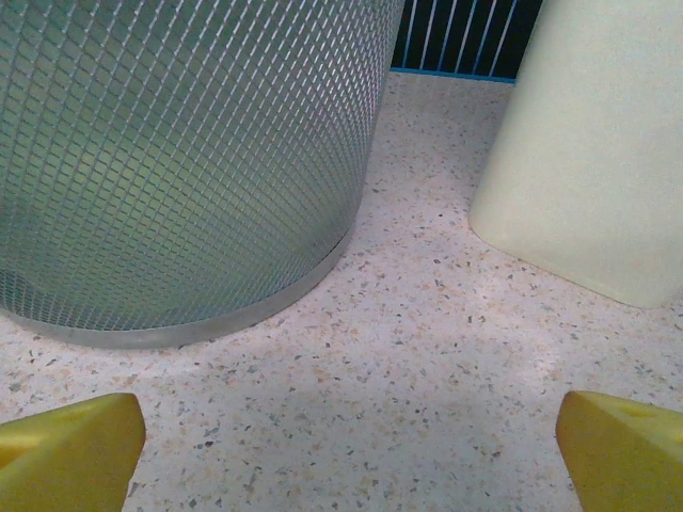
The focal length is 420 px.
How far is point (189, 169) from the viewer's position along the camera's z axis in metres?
0.127

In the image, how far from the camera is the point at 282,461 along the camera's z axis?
0.155m

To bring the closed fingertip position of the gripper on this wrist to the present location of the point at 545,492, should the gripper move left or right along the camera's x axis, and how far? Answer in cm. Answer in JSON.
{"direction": "right", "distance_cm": 7.5}

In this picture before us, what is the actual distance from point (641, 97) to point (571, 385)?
12.2 cm

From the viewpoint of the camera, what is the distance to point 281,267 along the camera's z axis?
180mm

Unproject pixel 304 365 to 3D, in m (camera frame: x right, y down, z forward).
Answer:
(-0.017, 0.046, 0.182)

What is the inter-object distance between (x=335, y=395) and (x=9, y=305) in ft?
0.448

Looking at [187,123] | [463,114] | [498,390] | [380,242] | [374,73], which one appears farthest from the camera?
[463,114]

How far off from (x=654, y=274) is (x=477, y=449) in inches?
5.00

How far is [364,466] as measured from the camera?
15.6 centimetres

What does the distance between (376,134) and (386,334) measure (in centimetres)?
17.5

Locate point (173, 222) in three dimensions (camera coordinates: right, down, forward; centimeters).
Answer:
(-5.6, -1.3, 13.8)

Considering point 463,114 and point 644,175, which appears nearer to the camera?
point 644,175

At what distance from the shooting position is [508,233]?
0.757 ft

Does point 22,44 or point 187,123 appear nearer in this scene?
point 22,44

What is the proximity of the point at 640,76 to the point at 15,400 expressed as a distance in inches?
10.49

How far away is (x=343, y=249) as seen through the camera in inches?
8.72

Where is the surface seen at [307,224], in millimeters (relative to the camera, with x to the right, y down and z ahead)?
(-15, -15, 173)

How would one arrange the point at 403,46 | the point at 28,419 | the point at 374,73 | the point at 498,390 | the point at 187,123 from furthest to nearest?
1. the point at 403,46
2. the point at 498,390
3. the point at 374,73
4. the point at 187,123
5. the point at 28,419

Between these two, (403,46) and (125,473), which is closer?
(125,473)

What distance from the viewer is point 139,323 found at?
168 millimetres

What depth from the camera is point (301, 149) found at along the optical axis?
144 millimetres

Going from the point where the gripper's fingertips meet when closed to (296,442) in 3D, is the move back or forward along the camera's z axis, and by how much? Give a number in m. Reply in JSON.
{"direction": "forward", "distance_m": 0.067}

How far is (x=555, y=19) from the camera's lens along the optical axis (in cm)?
15.9

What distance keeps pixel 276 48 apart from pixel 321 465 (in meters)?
0.141

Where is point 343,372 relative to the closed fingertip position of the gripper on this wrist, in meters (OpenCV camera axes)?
(-0.001, 0.014, 0.088)

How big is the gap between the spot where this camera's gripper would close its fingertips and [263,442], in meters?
0.081
